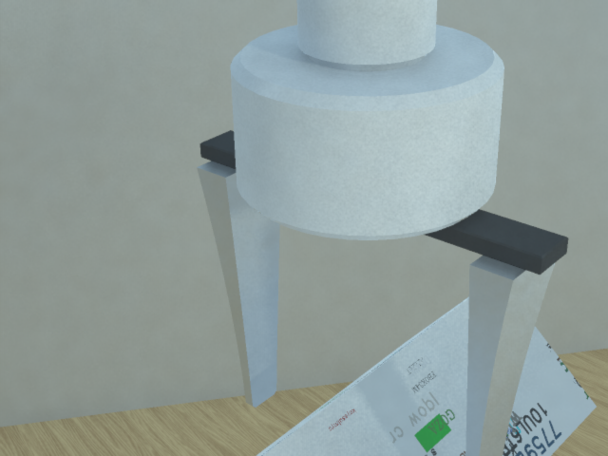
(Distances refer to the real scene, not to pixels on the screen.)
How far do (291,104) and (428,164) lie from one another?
42 millimetres

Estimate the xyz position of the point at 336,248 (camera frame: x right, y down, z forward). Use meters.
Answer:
(0.099, 0.062, 3.018)

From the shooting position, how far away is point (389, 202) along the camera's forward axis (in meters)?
0.278

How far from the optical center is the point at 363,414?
0.353 metres

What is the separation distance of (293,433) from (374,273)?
2761 mm

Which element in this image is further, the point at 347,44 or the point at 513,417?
the point at 513,417

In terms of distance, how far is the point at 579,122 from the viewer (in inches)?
128.13

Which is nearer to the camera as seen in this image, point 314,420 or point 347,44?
point 347,44

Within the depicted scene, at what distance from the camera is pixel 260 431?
2.750 metres

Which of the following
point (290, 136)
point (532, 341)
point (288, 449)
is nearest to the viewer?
point (290, 136)

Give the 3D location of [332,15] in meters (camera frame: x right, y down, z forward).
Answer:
(0.008, -0.059, 0.277)

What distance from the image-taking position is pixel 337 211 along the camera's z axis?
280 mm

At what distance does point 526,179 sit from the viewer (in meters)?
3.224

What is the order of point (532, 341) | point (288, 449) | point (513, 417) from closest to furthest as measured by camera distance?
point (288, 449) < point (513, 417) < point (532, 341)

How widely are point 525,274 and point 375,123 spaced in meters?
0.062

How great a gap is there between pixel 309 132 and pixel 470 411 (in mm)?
106

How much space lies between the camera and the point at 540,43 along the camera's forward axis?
313.7cm

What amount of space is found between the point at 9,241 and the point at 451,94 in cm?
251.7

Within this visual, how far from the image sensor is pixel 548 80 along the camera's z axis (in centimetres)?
317.7

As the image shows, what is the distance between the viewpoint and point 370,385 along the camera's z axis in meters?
0.361

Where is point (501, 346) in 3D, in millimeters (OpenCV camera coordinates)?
(58, 35, 294)

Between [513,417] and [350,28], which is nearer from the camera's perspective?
[350,28]

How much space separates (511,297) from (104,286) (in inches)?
101.08
